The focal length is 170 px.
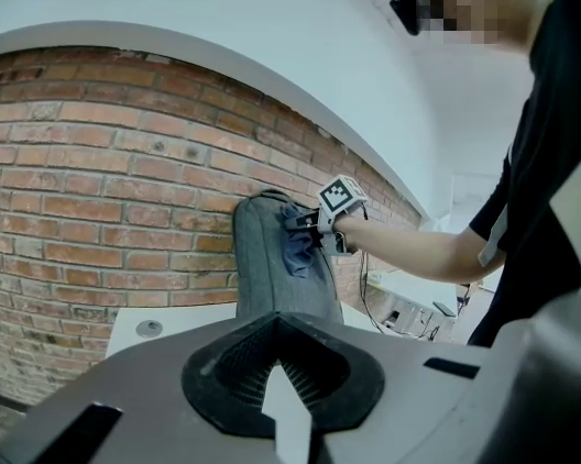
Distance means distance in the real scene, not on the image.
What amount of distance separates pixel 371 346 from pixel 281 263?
27.7cm

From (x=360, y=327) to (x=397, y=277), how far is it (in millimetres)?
1014

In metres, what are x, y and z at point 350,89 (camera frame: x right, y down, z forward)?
(0.220, -0.494, 0.463)

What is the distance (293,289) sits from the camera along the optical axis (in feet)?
1.035

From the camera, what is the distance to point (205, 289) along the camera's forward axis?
438mm

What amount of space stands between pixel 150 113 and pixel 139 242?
32.1cm

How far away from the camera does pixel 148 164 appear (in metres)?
0.293

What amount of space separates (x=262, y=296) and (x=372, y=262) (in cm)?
102.4

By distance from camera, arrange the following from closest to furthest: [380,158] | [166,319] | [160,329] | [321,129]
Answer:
1. [160,329]
2. [166,319]
3. [321,129]
4. [380,158]

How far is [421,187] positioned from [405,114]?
648 mm

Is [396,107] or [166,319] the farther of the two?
[396,107]

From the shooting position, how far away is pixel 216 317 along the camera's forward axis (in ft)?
1.349

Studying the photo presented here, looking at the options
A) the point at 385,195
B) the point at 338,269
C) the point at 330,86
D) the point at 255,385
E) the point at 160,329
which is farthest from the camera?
the point at 385,195

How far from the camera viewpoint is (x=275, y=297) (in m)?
0.292

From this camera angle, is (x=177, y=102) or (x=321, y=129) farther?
(x=321, y=129)

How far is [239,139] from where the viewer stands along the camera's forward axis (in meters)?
0.419

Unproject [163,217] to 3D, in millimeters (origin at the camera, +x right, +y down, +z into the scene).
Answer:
(-312, -38, 340)

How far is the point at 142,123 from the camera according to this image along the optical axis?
0.260 metres

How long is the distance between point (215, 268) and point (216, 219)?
0.482ft

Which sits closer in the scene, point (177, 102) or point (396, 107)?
point (177, 102)

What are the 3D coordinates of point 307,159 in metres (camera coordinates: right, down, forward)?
(0.066, -0.266, 0.585)

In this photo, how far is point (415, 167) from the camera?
3.299 ft

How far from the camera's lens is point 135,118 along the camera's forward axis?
0.246 meters
